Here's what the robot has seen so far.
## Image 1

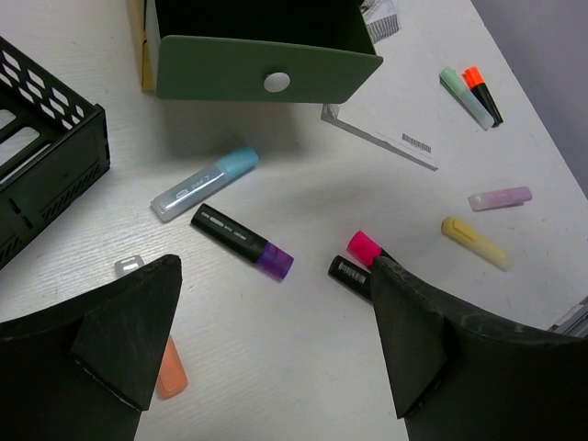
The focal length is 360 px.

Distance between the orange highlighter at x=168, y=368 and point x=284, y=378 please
10.7 centimetres
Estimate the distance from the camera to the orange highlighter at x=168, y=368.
28.6 centimetres
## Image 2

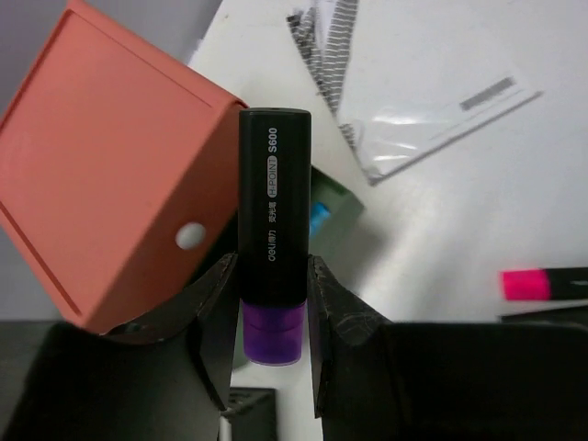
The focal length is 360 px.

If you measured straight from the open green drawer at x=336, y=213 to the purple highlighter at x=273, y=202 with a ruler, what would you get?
13.7 centimetres
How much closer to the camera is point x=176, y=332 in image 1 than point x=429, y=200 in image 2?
6.0 centimetres
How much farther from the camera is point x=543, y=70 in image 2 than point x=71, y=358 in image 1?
27.1 centimetres
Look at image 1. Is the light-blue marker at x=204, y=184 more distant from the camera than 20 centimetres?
yep
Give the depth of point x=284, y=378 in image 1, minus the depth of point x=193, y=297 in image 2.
23.7 centimetres
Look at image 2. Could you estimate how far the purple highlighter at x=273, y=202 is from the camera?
12.6 centimetres
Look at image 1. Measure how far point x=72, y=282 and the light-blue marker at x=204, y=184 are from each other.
13.9 centimetres
